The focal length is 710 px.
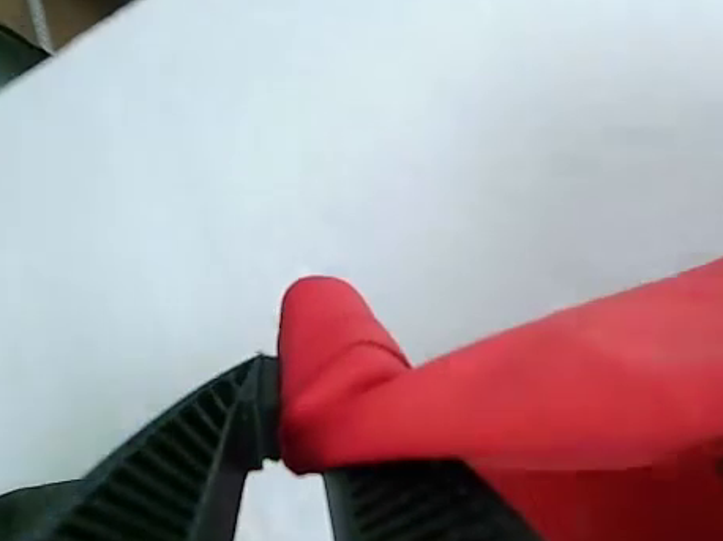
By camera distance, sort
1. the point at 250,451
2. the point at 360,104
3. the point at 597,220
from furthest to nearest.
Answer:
the point at 360,104
the point at 597,220
the point at 250,451

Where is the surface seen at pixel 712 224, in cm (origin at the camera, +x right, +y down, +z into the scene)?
(13.4, -1.7, 28.2)

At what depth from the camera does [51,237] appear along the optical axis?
39.0 cm

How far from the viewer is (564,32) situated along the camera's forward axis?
1.073ft

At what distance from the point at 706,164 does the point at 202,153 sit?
23.5 cm

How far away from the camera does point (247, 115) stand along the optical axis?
37.1 centimetres

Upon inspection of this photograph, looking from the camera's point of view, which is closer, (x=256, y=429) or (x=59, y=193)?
(x=256, y=429)

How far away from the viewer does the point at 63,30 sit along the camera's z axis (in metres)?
1.393

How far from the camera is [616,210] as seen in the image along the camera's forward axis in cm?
29.6

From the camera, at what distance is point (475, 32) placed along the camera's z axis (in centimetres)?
34.2

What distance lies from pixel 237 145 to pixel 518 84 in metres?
0.142

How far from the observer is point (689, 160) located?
11.53 inches

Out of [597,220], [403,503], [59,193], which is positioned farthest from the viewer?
[59,193]

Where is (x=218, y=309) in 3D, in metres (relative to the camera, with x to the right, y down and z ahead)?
(-0.069, 0.019, 0.340)

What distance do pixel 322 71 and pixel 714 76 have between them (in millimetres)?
176

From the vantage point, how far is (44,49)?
1320 mm

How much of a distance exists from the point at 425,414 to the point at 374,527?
0.022m

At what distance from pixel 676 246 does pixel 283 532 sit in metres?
0.196

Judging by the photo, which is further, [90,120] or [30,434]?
[90,120]

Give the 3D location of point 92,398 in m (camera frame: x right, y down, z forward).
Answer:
(-0.134, 0.064, 0.348)

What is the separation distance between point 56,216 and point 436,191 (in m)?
0.217

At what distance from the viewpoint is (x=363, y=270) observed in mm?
321
